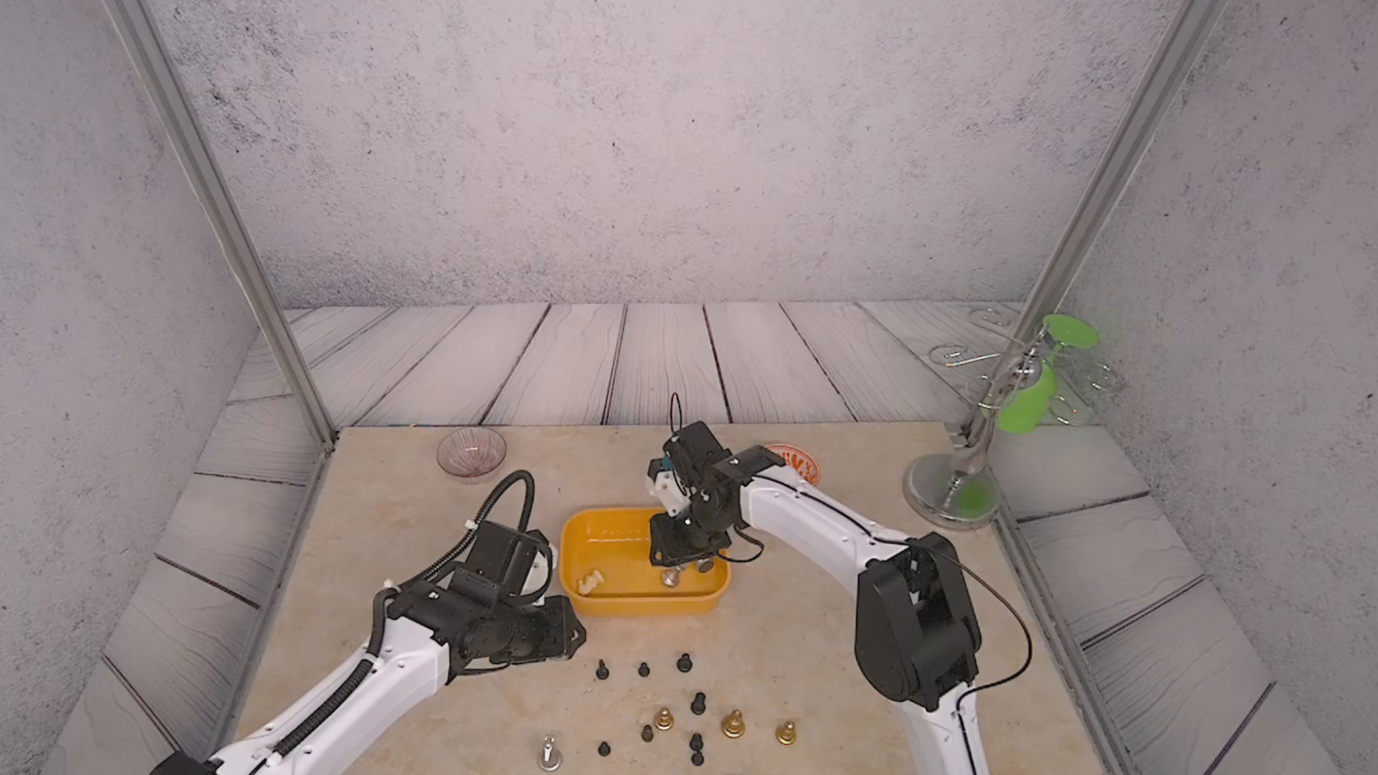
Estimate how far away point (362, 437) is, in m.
1.251
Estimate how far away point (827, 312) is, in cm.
109.6
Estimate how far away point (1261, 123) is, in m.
0.716
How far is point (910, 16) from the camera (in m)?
0.791
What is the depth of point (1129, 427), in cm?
91.1
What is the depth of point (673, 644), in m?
0.970
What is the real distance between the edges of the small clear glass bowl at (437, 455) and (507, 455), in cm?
11.8
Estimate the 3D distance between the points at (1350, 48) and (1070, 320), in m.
0.406
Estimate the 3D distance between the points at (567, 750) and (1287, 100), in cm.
104.6
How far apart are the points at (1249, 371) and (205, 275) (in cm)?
125.7
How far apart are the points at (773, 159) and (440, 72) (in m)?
0.436
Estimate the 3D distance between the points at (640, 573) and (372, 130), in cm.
69.7
